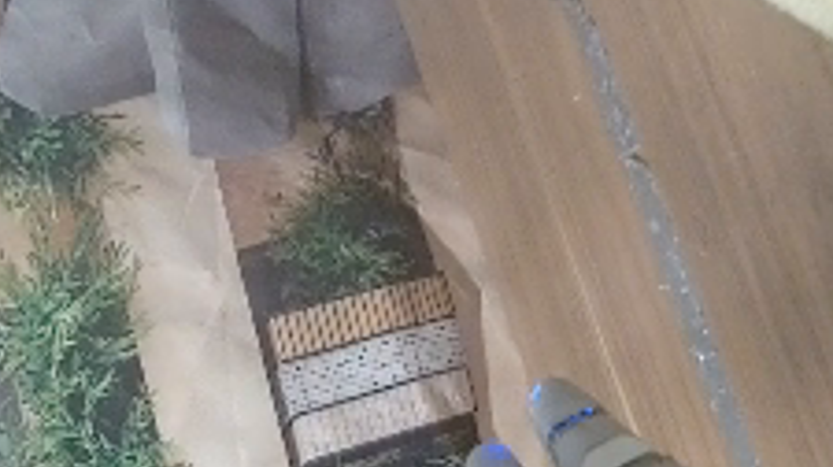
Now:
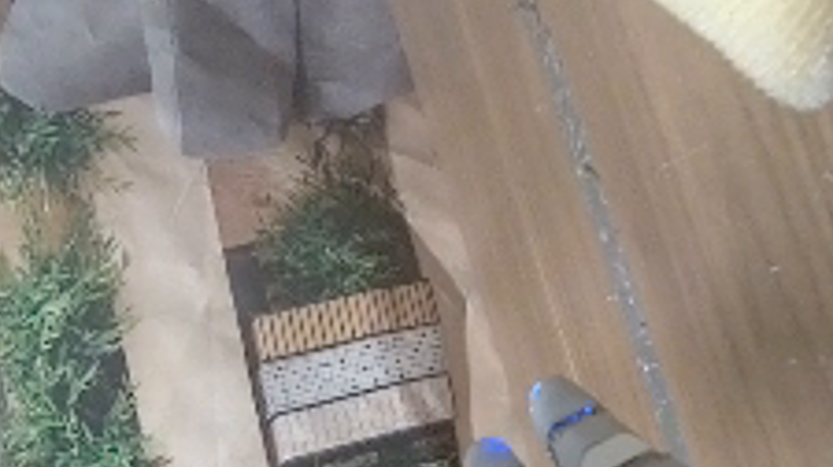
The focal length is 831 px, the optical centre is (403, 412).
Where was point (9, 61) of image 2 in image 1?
[8, 65]
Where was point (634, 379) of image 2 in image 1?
[685, 369]
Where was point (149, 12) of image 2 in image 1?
[149, 11]
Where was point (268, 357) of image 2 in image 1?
[286, 357]
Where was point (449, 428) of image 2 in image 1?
[471, 421]
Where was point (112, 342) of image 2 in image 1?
[127, 349]
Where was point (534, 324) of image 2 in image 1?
[563, 314]
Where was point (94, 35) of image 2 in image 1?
[93, 35]
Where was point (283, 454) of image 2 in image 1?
[304, 454]
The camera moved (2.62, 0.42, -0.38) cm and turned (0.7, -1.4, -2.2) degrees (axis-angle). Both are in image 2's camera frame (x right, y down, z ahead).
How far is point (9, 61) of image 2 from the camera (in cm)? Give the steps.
In image 1: (8, 65)
Lens distortion: small, but non-square pixels can throw off triangulation
Depth by eye ≈ 54.3 cm
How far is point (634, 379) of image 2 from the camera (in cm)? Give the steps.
In image 1: (685, 369)
Lens distortion: small
Without the rotation = (685, 369) rotated by (-0.7, 1.4, 2.2) degrees = (709, 390)
Disparity in x = 709 - 634 = 75 px
Pixels from centre = 709 - 403 = 306 px
Depth = (focal length × move right - pixels from centre × move ahead) / disparity = (831 × 2.62 - 306 × (-0.38)) / 75 = (2177.22 - (-116.28)) / 75 = 2293.5 / 75 = 30.6 cm
